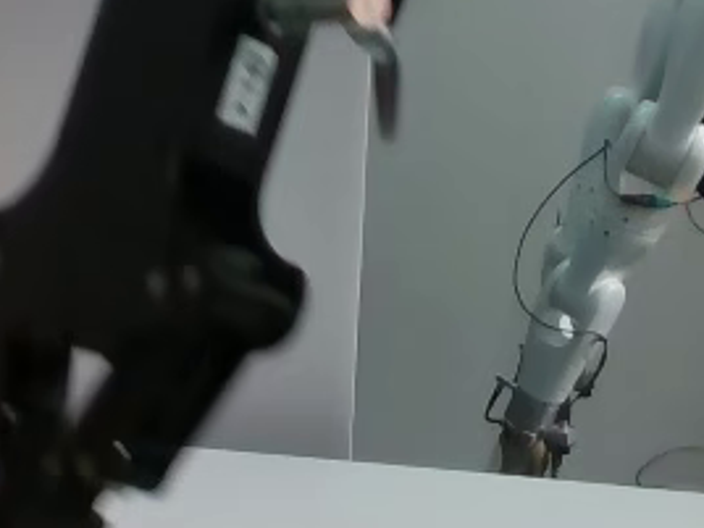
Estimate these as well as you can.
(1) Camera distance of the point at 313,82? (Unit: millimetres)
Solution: approx. 762 millimetres
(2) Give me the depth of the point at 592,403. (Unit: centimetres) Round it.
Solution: approx. 246 centimetres
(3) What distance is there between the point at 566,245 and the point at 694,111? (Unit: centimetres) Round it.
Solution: approx. 23 centimetres
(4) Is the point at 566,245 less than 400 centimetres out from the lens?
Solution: yes
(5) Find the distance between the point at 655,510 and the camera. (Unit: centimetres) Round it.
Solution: approx. 69 centimetres
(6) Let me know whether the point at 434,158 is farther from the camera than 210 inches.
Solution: no
